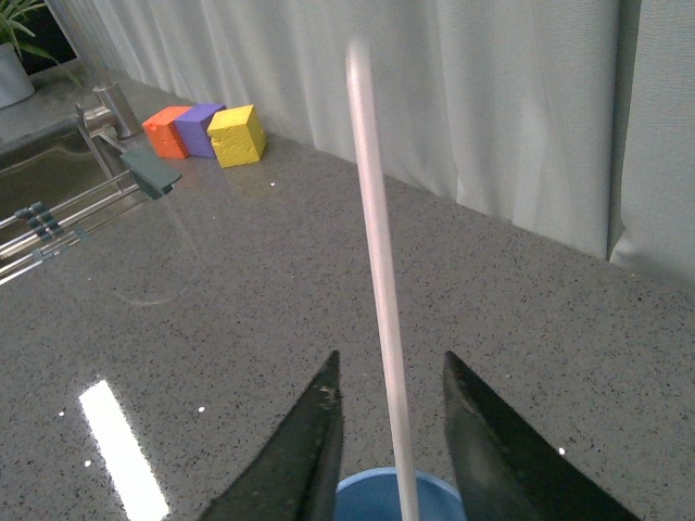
The yellow block seen at (235,130) — depth? Reply in plain English.
As far as I can tell, the yellow block seen at (235,130) is 593 mm from the camera.
Determine the physical width of the yellow block seen at (235,130). Reply in plain English.
The width across the yellow block seen at (235,130) works out to 77 mm.
I want to know how far the purple block seen at (191,124) is from the camera. Reply in plain English.
From the lens, the purple block seen at (191,124) is about 623 mm away.
